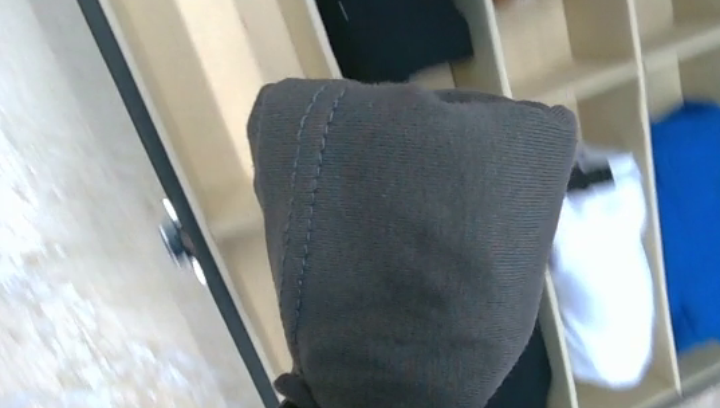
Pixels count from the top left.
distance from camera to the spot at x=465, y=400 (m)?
Roughly 0.09 m.
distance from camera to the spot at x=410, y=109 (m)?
Roughly 0.09 m.
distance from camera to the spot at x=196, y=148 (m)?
Roughly 0.23 m.
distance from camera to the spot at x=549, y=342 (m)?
Roughly 0.24 m.
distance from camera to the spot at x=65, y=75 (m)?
Roughly 0.22 m.
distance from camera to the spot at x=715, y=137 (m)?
Roughly 0.24 m.
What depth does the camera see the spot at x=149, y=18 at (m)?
Roughly 0.22 m.
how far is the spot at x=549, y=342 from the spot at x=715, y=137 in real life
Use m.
Roughly 0.11 m.
